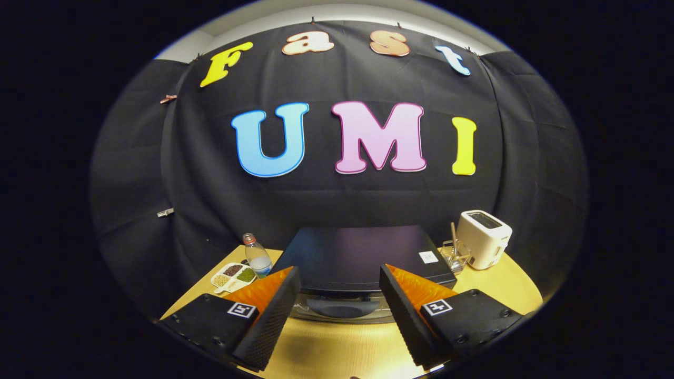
Query: Camera-to-point at column 406, row 211 range? No need to be exact. Reply in plain English.
Result: Maybe 67 cm.
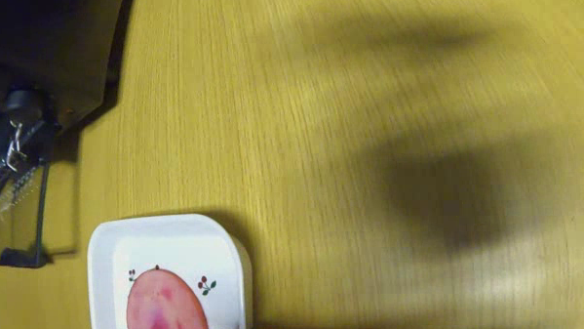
Query: Camera-to-point at column 190, row 311 range? No need to be exact. Reply in plain English.
Result: Maybe 16 cm.
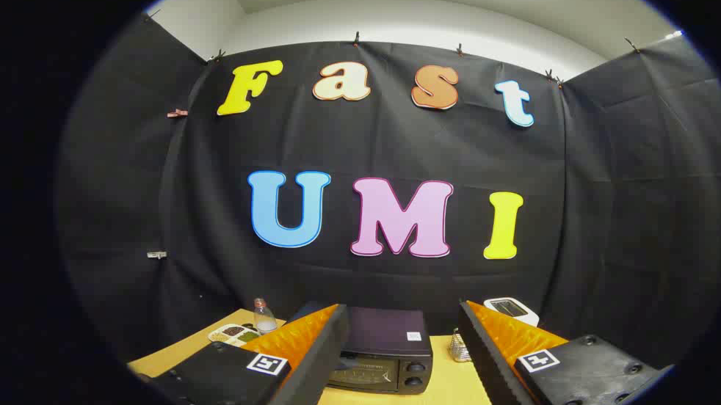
Query: Camera-to-point at column 496, row 177 range? No need to be exact. Reply in plain English.
Result: Maybe 83 cm.
